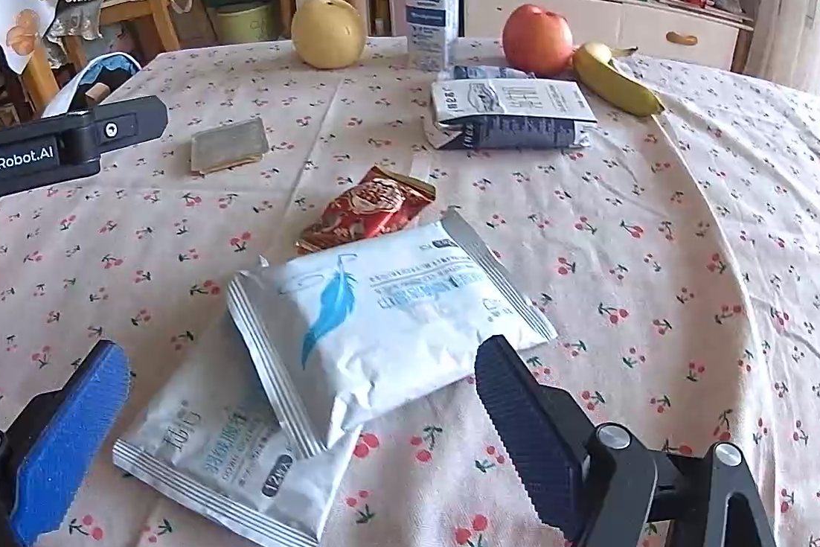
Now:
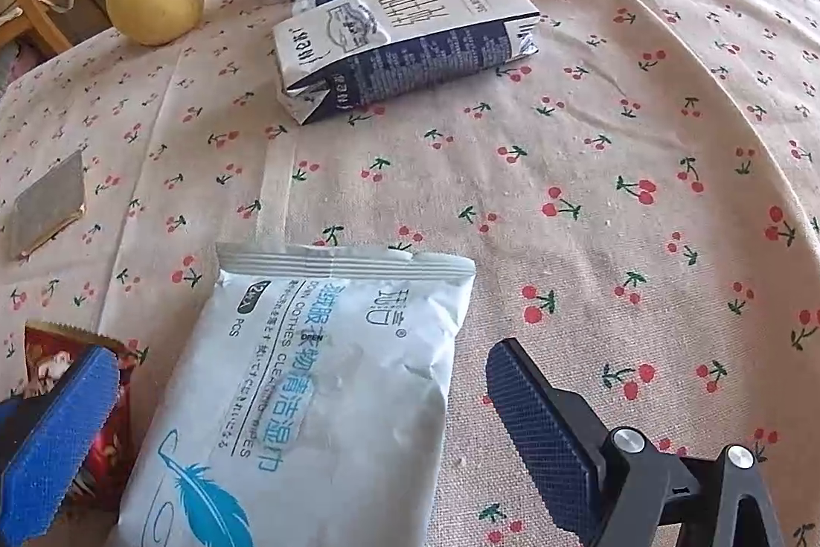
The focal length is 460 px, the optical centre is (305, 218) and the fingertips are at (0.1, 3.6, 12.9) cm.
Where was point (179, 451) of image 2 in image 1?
[349, 264]
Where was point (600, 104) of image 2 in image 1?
[621, 183]
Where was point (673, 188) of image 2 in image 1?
[653, 234]
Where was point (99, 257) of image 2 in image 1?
[277, 188]
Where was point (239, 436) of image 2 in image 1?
[382, 283]
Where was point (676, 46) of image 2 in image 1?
[679, 163]
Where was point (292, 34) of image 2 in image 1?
[444, 91]
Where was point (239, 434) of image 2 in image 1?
[383, 283]
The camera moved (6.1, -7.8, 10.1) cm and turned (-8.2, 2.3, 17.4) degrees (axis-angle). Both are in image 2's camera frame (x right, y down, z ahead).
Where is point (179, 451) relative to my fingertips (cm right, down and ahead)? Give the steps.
In image 1: (349, 264)
Lens distortion: too large to triangulate
Depth ≈ 12.2 cm
Right of the camera ≈ -3.8 cm
Down from the camera ≈ 7.0 cm
Offset = (right, down, depth) - fingertips = (-3.8, 7.0, 12.2) - (0.1, 3.6, 12.9) = (-3.9, 3.4, -0.7) cm
Between the fingers? no
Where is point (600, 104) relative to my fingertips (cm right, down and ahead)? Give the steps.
In image 1: (621, 183)
Lens distortion: too large to triangulate
Depth ≈ 17.1 cm
Right of the camera ≈ 13.2 cm
Down from the camera ≈ -5.1 cm
Offset = (right, down, depth) - fingertips = (13.2, -5.1, 17.1) - (0.1, 3.6, 12.9) = (13.1, -8.7, 4.2) cm
Between the fingers? no
